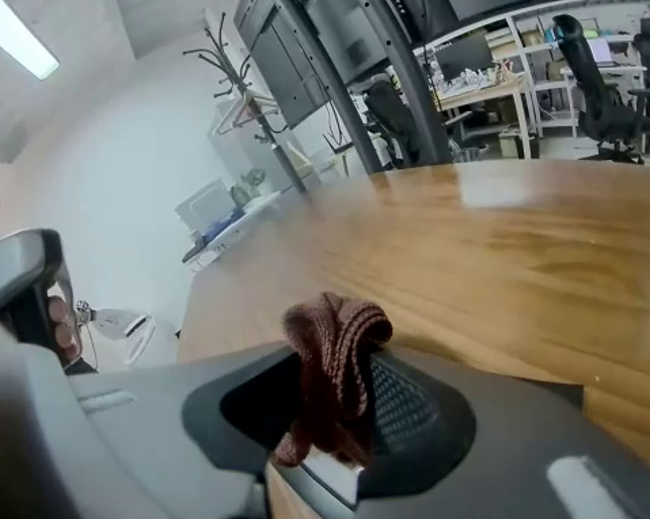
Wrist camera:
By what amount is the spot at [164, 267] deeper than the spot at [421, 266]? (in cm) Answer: 154
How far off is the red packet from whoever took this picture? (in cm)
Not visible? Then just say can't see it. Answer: can't see it
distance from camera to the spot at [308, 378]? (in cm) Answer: 9
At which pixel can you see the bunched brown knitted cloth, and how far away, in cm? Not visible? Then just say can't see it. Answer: [333, 353], 9 cm
